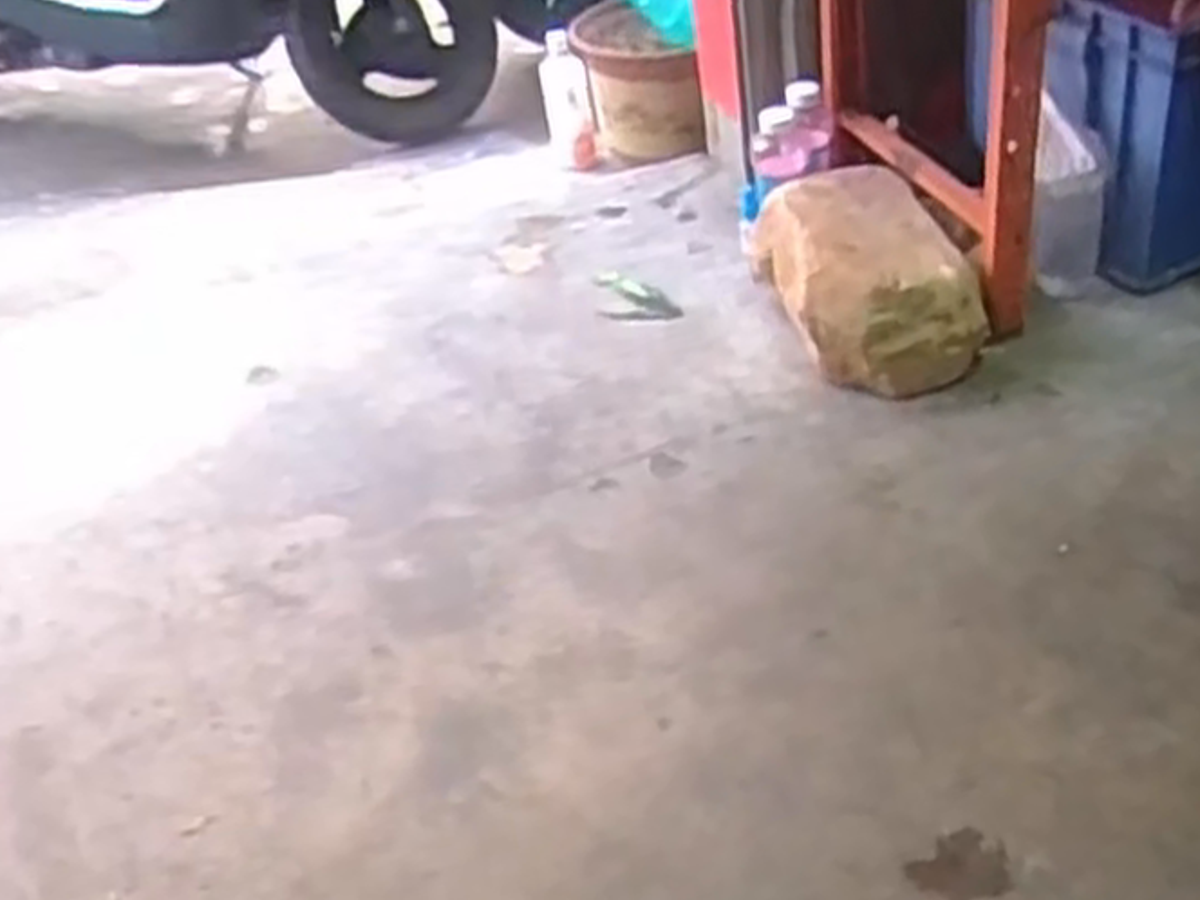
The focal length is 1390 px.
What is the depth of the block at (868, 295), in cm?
166.4
